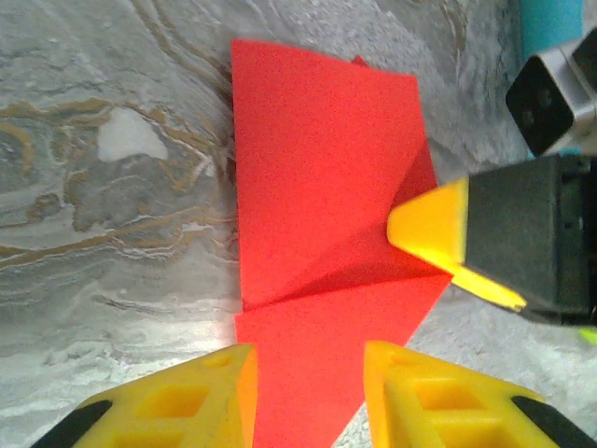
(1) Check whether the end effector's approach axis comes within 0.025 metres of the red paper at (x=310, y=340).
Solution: no
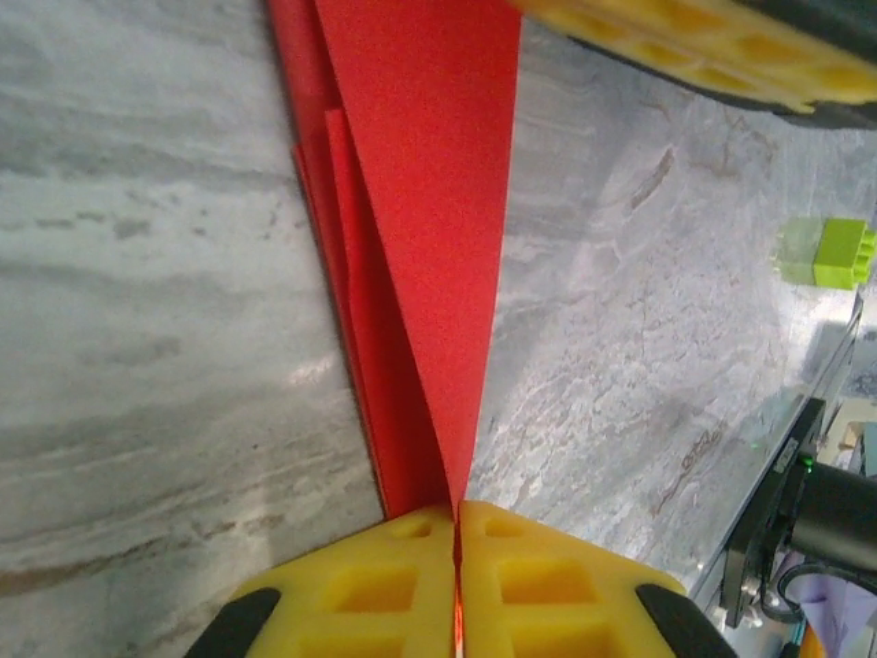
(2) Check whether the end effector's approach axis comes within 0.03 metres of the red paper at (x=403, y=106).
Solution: no
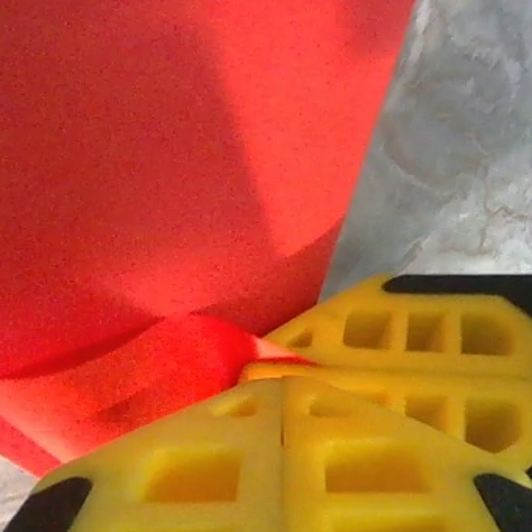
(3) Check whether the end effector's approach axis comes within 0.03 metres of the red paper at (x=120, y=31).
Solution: no
